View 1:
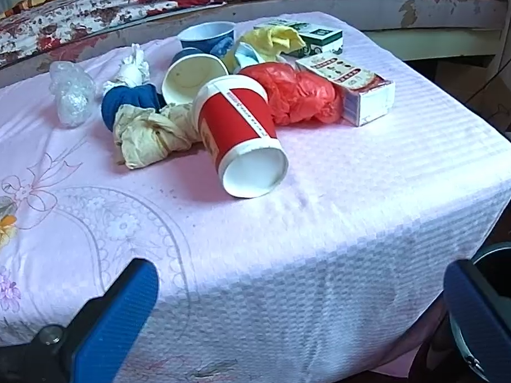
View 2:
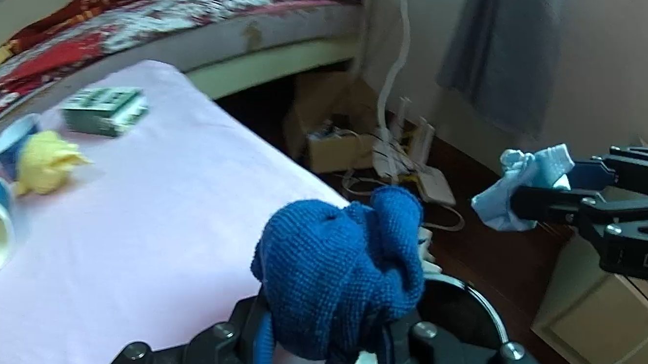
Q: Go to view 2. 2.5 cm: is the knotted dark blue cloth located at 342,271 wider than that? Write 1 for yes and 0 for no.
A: 1
